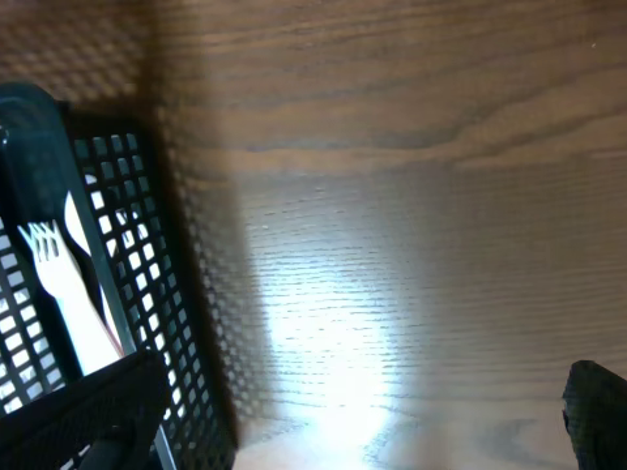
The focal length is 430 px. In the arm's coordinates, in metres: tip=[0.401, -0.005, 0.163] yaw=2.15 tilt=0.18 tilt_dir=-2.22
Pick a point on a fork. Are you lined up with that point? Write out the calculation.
Fork: pixel (58, 269)
Going straight down, the gripper lands at: (381, 216)
Gap right in the image ≈ -0.208 m
Gap up in the image ≈ -0.036 m
Image right, in the arm's axes = (cos(yaw), sin(yaw)) = (cos(2.15), sin(2.15)) = (-0.547, 0.837)
Image up, in the arm's axes = (-sin(yaw), cos(yaw)) = (-0.837, -0.547)
Move = gap right × image right + gap up × image up = -0.208 × (-0.547, 0.837) + (-0.036) × (-0.837, -0.547) = (0.144, -0.154) m
New position = tip + move = (0.401, -0.005) + (0.144, -0.154) = (0.545, -0.159) m
Distance to move = √(0.144² + (-0.154)²) = 0.211 m
Lined up (within 0.02 m)? 0.211 ≥ 0.02, so no
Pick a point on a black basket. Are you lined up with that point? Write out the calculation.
Black basket: pixel (17, 169)
Going straight down, the gripper lands at: (381, 216)
Gap right in the image ≈ -0.231 m
Gap up in the image ≈ 0.027 m
Image right, in the arm's axes = (cos(yaw), sin(yaw)) = (cos(2.15), sin(2.15)) = (-0.547, 0.837)
Image up, in the arm's axes = (-sin(yaw), cos(yaw)) = (-0.837, -0.547)
Move = gap right × image right + gap up × image up = -0.231 × (-0.547, 0.837) + 0.027 × (-0.837, -0.547) = (0.104, -0.208) m
New position = tip + move = (0.401, -0.005) + (0.104, -0.208) = (0.505, -0.213) m
Distance to move = √(0.104² + (-0.208)²) = 0.233 m
Lined up (within 0.02 m)? 0.233 ≥ 0.02, so no
